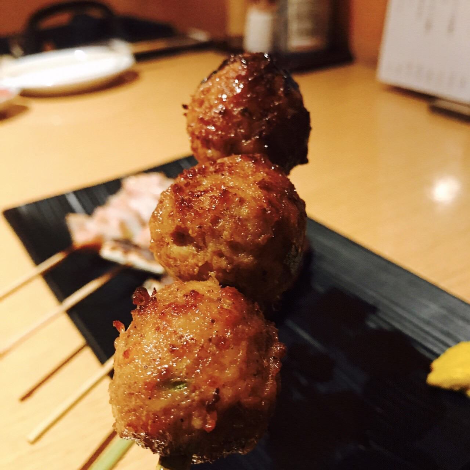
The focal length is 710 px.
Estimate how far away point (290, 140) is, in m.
0.197
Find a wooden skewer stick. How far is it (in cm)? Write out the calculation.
Position in the image: (70, 402)
Edge pixels: (28, 441), (114, 359)
Size in pixels = √((114 - 28)² + (441 - 359)²) = 119 px
Real size ≈ 3.2 cm
Distance from the camera = focal length × real size / size in pixels = 710 × 3.2 / 119 = 19.1 cm
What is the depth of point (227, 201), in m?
0.167
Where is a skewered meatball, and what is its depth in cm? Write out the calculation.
Position in the image: (195, 372)
Edge pixels: (174, 455), (215, 282)
Size in pixels = √((215 - 174)² + (455 - 282)²) = 178 px
Real size ≈ 3.8 cm
Distance from the camera = focal length × real size / size in pixels = 710 × 3.8 / 178 = 15.2 cm
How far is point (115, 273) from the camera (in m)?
0.257
